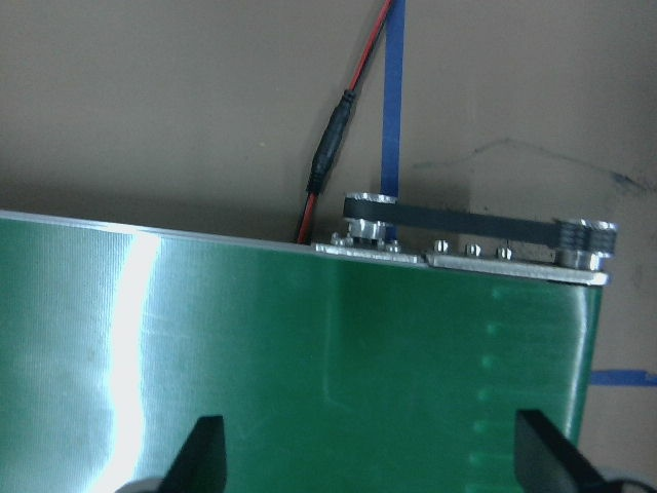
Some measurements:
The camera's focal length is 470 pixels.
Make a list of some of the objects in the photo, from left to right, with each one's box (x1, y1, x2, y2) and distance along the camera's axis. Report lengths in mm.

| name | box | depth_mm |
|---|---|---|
| red and black cable | [296, 0, 394, 244] | 266 |
| blue tape | [381, 0, 405, 197] | 271 |
| blue tape | [589, 370, 657, 387] | 280 |

